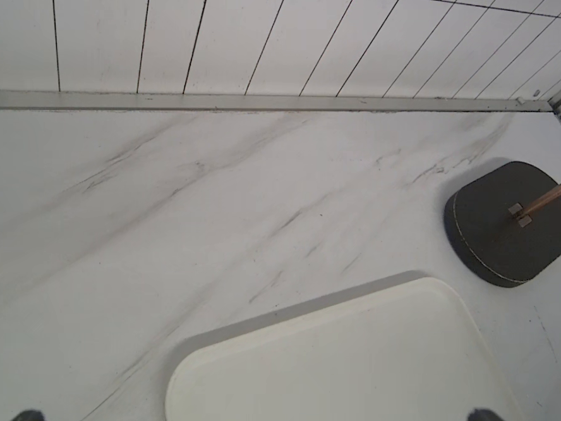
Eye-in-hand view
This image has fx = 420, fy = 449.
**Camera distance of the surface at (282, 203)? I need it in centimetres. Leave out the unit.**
42.9

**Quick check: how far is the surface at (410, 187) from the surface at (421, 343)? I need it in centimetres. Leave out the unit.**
17.2

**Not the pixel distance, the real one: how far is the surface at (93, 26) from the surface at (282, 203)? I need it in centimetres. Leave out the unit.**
23.2

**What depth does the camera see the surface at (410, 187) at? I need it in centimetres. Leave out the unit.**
51.2

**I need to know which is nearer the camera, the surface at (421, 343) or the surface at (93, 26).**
surface at (93, 26)

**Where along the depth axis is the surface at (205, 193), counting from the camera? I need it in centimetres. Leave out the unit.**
39.9

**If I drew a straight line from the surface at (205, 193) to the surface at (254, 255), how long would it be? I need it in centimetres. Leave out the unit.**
7.2

